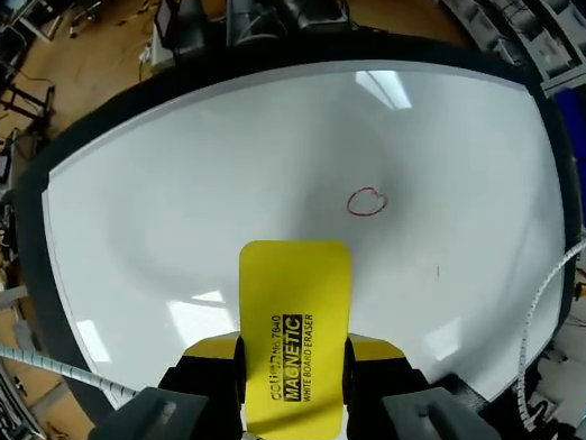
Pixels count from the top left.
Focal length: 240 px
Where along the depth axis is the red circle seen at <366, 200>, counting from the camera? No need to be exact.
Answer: 21 cm from the camera.
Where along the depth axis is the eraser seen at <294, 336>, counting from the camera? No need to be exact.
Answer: 9 cm from the camera.
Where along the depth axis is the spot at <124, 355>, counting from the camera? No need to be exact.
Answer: 19 cm from the camera.
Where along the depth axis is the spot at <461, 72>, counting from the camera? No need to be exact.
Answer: 23 cm from the camera.
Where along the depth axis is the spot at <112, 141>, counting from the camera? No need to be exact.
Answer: 19 cm from the camera.
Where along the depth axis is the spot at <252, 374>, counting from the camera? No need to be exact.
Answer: 8 cm from the camera.
